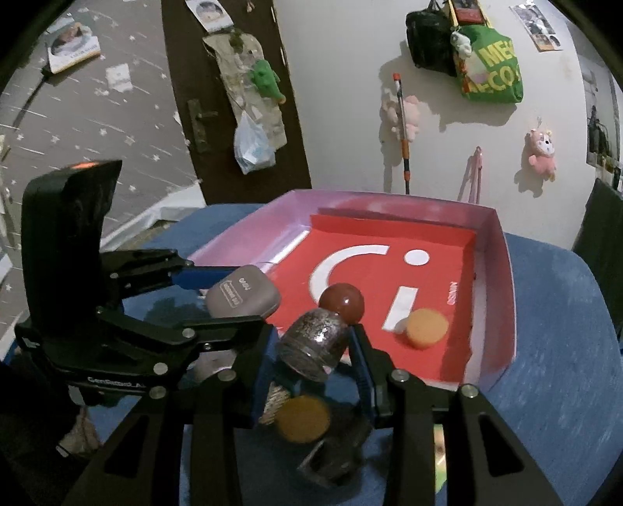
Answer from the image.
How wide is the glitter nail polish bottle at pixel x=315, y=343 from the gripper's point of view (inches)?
1 inch

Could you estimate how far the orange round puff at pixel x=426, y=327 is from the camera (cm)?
18 centimeters

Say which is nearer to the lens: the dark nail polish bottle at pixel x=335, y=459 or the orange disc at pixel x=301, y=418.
the dark nail polish bottle

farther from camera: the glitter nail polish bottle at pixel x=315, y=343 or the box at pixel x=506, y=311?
the box

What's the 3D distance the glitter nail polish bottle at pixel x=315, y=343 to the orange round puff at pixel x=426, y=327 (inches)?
5 inches

